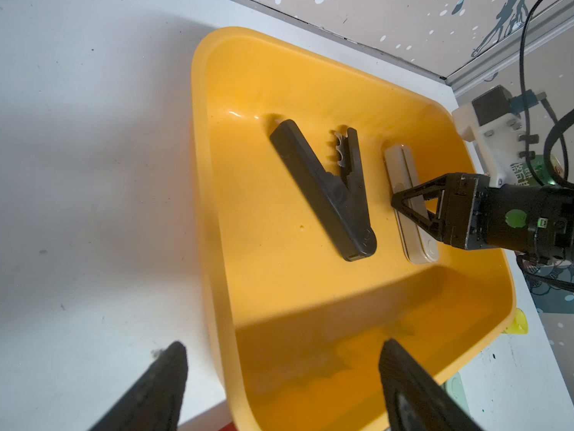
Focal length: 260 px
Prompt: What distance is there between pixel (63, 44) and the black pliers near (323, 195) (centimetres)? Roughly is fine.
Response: 22 cm

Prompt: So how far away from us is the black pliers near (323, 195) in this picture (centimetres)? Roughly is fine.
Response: 24 cm

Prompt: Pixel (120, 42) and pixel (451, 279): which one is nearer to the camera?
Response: Pixel (120, 42)

